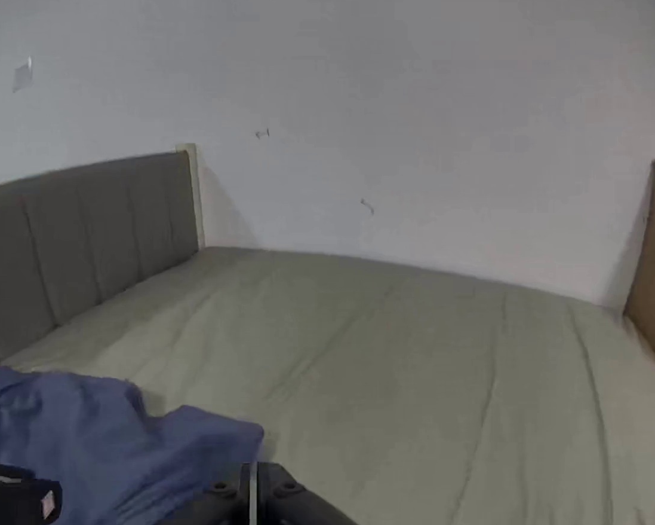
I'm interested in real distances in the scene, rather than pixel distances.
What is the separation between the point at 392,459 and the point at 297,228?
84.7 centimetres

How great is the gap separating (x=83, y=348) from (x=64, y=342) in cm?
6.7

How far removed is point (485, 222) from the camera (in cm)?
95.6

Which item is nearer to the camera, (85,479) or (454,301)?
(85,479)

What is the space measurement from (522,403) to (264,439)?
1.293 ft

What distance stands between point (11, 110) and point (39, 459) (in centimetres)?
196.3

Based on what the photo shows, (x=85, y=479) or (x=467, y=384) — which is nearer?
(x=85, y=479)

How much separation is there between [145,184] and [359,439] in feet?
2.841

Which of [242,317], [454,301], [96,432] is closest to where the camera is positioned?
[96,432]

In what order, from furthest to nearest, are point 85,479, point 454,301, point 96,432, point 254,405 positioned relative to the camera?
point 454,301, point 254,405, point 96,432, point 85,479

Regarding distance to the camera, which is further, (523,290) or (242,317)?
(523,290)

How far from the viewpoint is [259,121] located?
1019mm

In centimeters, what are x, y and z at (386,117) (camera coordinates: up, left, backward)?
(41.7, -18.2, -93.7)

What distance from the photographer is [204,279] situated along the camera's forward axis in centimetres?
86.2

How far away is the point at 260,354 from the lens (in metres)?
0.535

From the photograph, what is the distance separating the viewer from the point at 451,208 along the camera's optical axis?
3.186 feet

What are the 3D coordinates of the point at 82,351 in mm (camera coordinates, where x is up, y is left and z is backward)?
(-152, 454, -500)

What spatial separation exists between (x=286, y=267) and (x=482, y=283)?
570mm

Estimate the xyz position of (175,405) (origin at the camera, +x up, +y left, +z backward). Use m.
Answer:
(-0.193, 0.205, -0.400)

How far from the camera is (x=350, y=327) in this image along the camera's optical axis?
25.29 inches

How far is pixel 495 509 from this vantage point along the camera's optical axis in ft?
0.920

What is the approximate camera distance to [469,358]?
22.25 inches

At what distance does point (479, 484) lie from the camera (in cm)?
31.3
